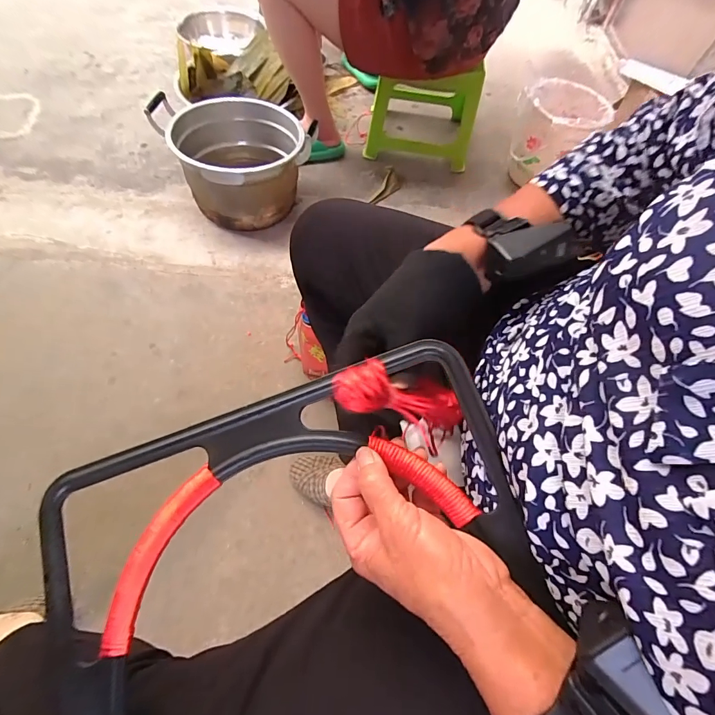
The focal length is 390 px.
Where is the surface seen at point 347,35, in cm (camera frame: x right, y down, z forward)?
(-2.5, -81.5, 98.8)

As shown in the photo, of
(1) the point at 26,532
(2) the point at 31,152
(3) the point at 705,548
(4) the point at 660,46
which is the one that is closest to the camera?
(3) the point at 705,548

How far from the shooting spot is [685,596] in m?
0.149

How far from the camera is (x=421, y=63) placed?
0.961 metres

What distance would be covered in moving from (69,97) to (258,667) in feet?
5.913

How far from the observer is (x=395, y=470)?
0.905ft

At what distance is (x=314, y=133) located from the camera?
0.924m

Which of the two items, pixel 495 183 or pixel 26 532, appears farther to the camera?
pixel 495 183

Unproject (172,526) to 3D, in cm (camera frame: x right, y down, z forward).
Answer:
(-13.1, 12.0, 27.7)

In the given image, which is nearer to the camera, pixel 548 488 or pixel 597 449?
pixel 597 449

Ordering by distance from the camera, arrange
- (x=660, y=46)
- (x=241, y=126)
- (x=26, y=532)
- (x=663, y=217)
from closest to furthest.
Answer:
(x=663, y=217) → (x=26, y=532) → (x=241, y=126) → (x=660, y=46)

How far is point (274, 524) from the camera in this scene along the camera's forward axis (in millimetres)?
718

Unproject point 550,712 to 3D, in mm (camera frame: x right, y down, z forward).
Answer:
(93, 171, 188)

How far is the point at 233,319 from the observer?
3.010ft

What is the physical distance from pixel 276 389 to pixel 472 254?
575 mm

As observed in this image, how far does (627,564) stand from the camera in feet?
0.558

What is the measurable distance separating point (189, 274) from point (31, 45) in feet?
4.399

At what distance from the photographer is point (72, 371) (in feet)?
2.629

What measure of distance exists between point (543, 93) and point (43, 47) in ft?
5.854

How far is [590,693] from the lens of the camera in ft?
0.627

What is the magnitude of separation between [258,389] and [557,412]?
0.662 metres

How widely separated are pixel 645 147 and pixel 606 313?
196mm

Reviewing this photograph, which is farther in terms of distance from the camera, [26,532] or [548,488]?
[26,532]
